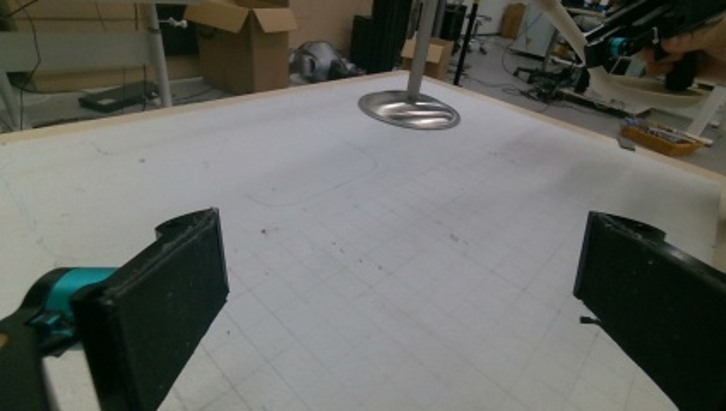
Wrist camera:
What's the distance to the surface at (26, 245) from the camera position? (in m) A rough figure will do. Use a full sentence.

The camera sees the surface at (26, 245) at a depth of 0.23 m.

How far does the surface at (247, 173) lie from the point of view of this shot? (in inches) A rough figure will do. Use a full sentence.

The z-distance from the camera to the surface at (247, 173) is 13 in.

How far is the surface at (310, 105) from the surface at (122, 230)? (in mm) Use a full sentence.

The vector from the surface at (310, 105) to the surface at (122, 230) has a length of 314 mm.

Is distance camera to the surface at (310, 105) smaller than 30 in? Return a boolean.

true

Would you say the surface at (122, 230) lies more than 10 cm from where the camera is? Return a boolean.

true

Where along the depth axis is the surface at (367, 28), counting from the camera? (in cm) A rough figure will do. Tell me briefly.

The surface at (367, 28) sits 286 cm from the camera.

